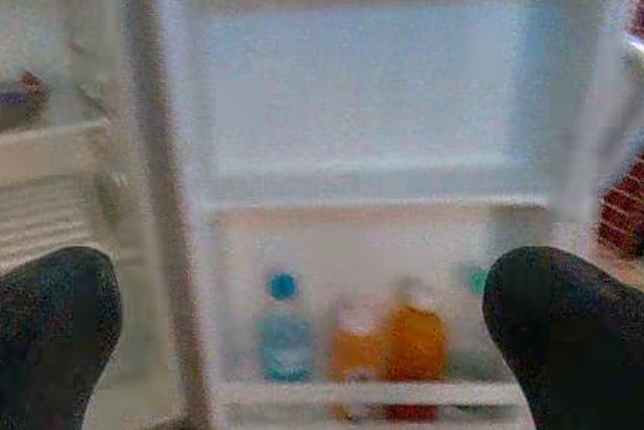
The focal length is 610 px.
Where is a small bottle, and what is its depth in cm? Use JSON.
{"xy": [285, 336], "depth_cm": 65.6}
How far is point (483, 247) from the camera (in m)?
0.607
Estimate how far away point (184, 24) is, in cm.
48.3
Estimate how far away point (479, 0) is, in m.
0.486
